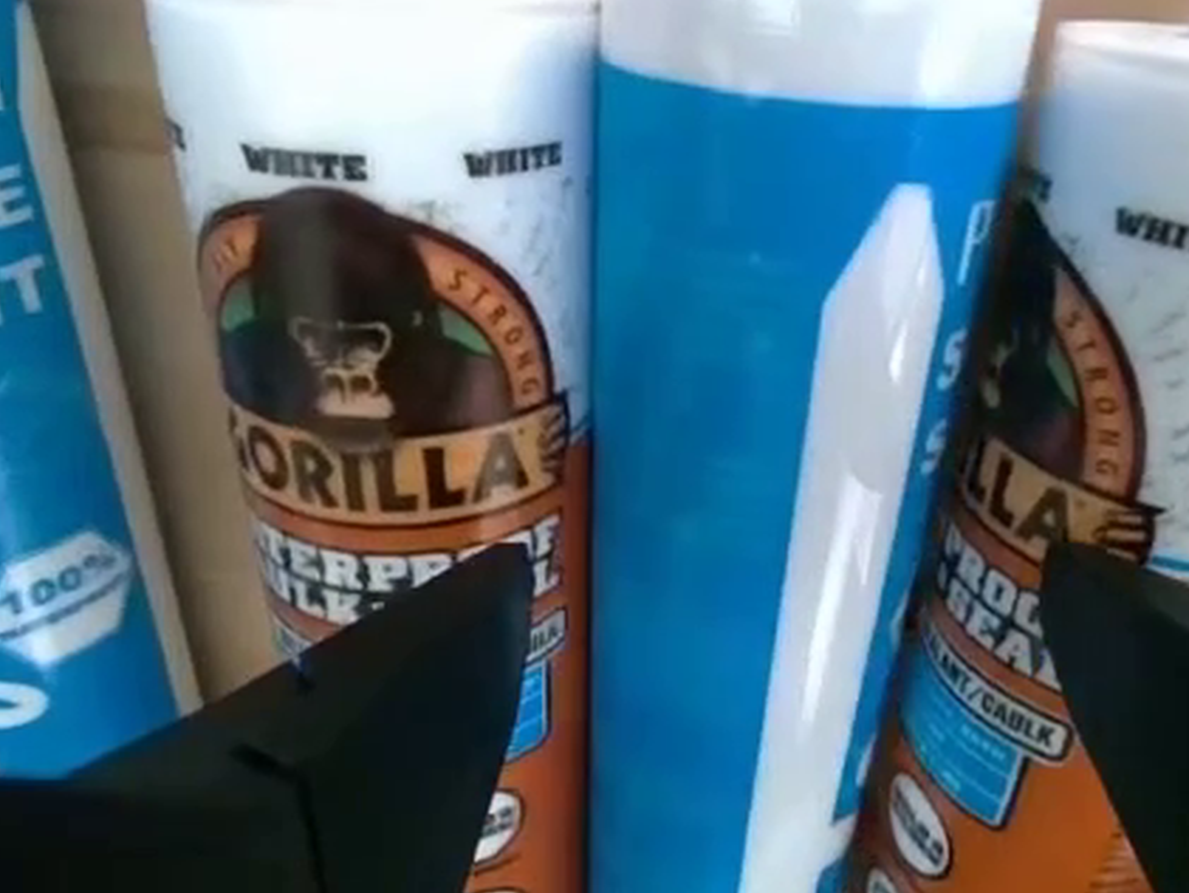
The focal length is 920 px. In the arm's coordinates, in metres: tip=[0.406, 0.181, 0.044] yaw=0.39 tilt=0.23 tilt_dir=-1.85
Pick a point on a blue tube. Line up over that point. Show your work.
Blue tube: at (789, 476)
Where the gripper would land: (805, 569)
Error right in the image ~ -0.002 m
Error up in the image ~ 0.013 m
Image right, in the arm's axes = (cos(yaw), sin(yaw)) = (cos(0.39), sin(0.39)) = (0.925, 0.380)
Image up, in the arm's axes = (-sin(yaw), cos(yaw)) = (-0.380, 0.925)
Move = error right * image right + error up * image up = -0.002 * (0.925, 0.380) + 0.013 * (-0.380, 0.925) = (-0.007, 0.011) m
New position = tip + move = (0.406, 0.181) + (-0.007, 0.011) = (0.399, 0.192) m
Distance to move = sqrt((-0.007)**2 + 0.011**2) = 0.013 m
Lined up to begin with (within 0.02 m)? 0.013 < 0.02, so yes
